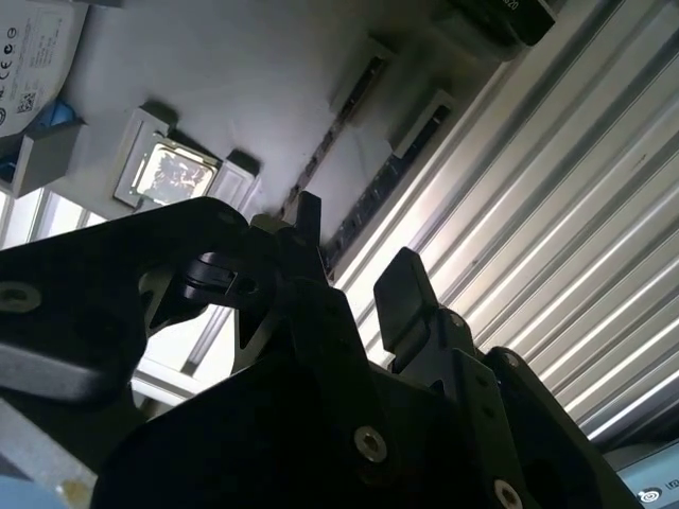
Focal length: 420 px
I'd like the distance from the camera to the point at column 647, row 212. 24.0cm
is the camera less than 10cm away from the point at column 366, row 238 no
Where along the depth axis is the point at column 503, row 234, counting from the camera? 24.8cm
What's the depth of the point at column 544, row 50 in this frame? 20.1cm
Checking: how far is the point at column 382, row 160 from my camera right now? 22.1cm
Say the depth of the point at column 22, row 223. 24.9cm
